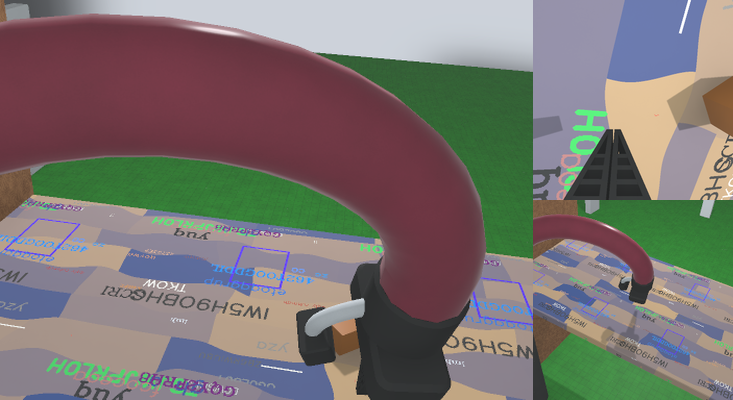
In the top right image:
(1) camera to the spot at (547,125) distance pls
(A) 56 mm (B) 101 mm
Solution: (B)
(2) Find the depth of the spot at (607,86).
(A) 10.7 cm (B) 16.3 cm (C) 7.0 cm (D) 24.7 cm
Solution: (A)
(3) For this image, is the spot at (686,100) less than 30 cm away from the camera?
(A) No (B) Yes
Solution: (B)
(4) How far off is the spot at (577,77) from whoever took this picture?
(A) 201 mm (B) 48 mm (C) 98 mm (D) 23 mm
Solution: (C)
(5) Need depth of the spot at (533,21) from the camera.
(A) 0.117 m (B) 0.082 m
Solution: (B)
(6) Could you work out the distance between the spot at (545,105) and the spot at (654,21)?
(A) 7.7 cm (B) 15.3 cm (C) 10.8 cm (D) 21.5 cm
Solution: (A)
